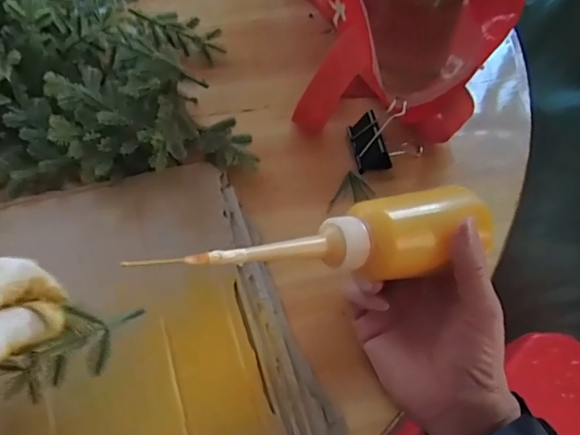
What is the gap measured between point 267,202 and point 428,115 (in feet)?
0.53

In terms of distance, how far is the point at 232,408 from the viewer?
30.9 centimetres

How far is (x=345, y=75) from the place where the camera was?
1.276 ft

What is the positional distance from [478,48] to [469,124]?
4.79 inches

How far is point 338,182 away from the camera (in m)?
0.42

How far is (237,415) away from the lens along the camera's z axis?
30.7cm

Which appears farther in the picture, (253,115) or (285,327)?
(253,115)

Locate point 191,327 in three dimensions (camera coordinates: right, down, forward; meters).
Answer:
(-0.067, 0.074, 0.338)

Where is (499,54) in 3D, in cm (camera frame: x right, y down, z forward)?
(20.3, -15.7, 49.9)

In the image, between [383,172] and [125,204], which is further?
[383,172]

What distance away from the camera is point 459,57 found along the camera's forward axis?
453mm

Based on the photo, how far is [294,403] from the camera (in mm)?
313

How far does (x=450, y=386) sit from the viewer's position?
0.945ft

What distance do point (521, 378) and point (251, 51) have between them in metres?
0.54

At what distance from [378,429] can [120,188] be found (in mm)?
258

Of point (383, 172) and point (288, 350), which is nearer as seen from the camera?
point (288, 350)

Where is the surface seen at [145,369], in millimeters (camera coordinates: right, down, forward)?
(-92, 96, 316)

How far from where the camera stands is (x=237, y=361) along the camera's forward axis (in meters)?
0.33

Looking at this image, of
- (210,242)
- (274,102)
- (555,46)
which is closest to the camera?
(210,242)

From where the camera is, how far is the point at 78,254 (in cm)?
36.1

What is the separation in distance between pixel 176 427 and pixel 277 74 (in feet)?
1.11

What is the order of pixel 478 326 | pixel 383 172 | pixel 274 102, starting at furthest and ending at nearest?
pixel 274 102
pixel 383 172
pixel 478 326

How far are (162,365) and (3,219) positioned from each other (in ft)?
0.56
